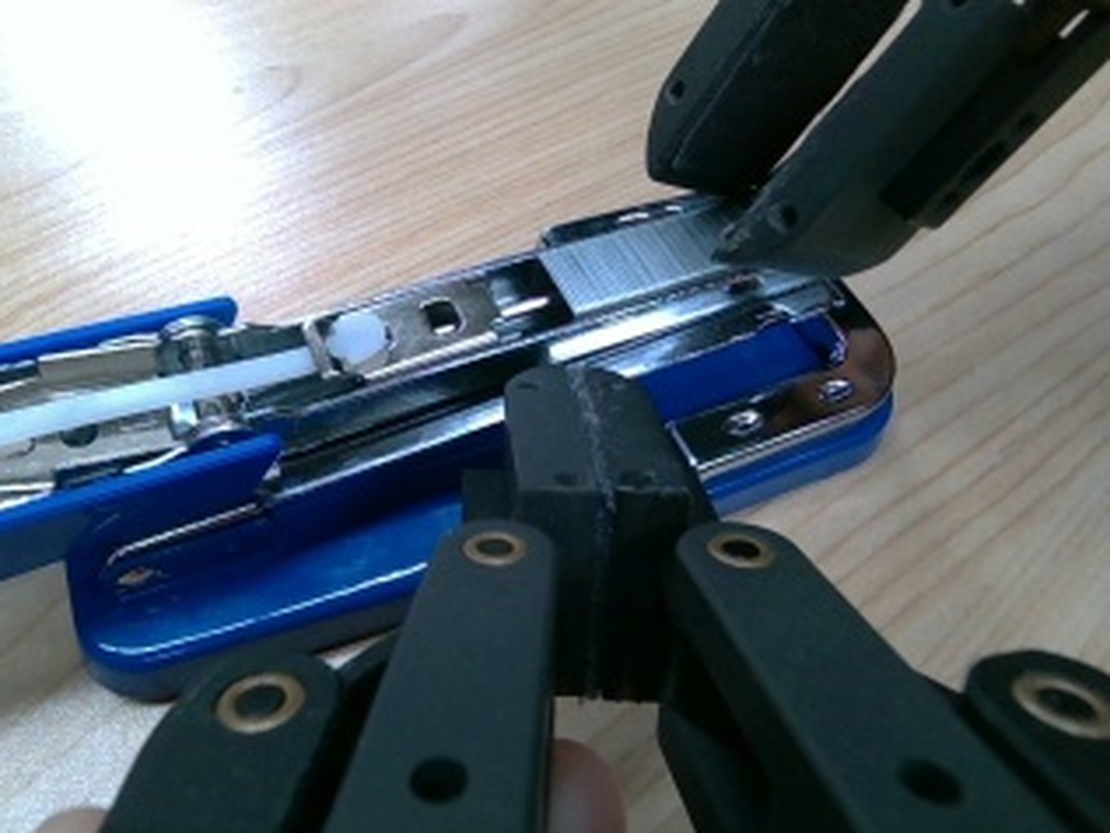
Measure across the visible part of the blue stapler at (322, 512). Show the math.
Physical span ~ 4.3 cm
Opposite edges: (282, 327), (350, 638)
Span in pixels = sqrt((350 - 282)**2 + (638 - 327)**2) = 318 px
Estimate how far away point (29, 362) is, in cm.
9.2
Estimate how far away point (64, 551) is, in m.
0.09
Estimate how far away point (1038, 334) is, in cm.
15.5
